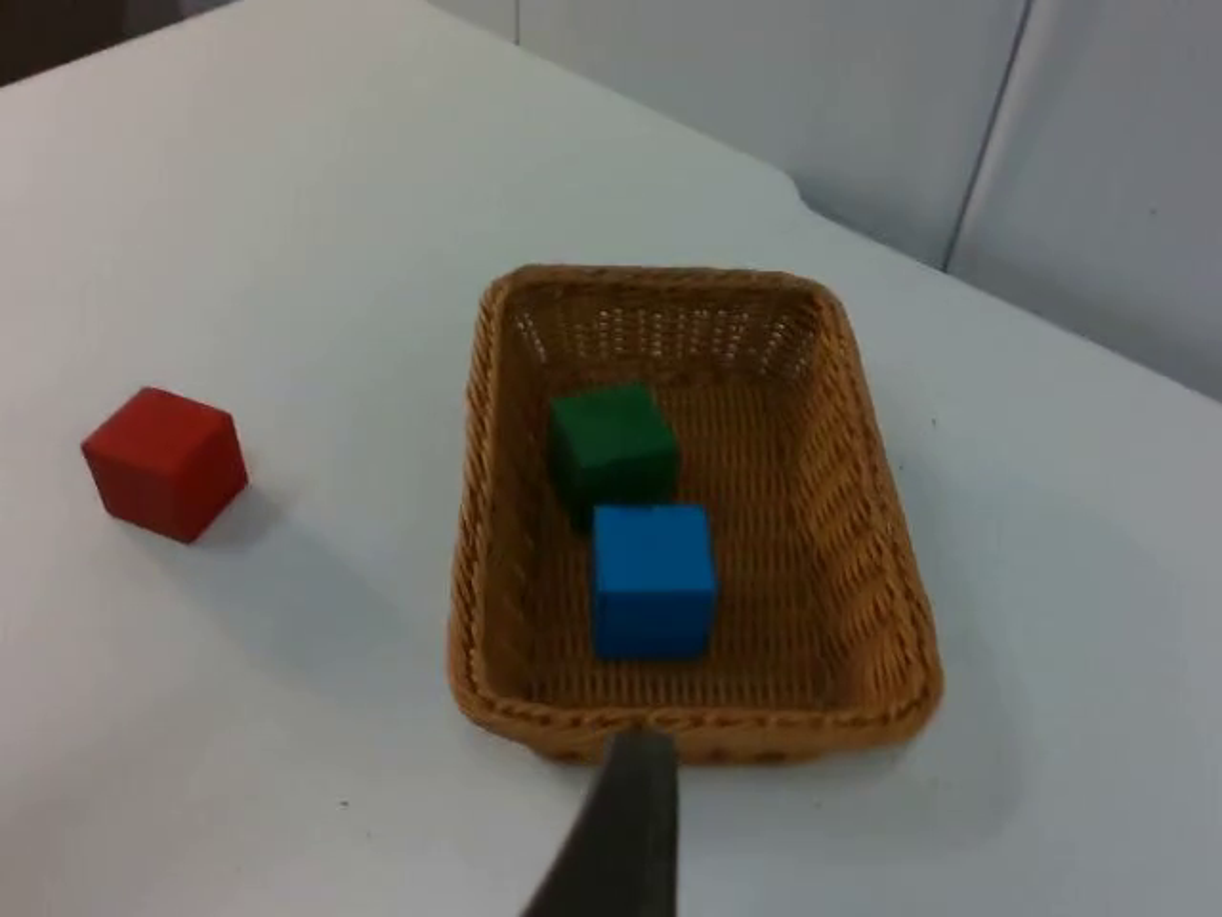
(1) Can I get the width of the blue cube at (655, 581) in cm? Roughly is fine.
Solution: That'd be about 5 centimeters.
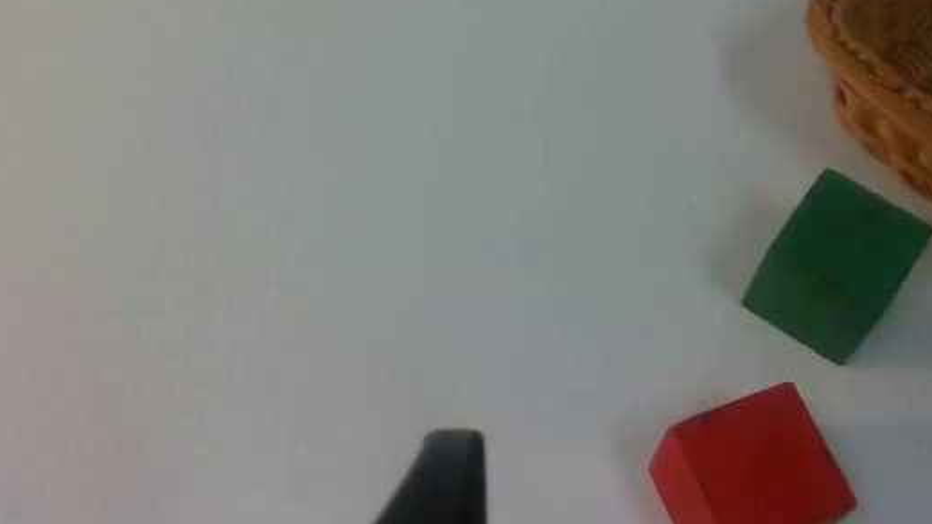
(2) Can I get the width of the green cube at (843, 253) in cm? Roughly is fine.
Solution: That'd be about 5 centimeters.
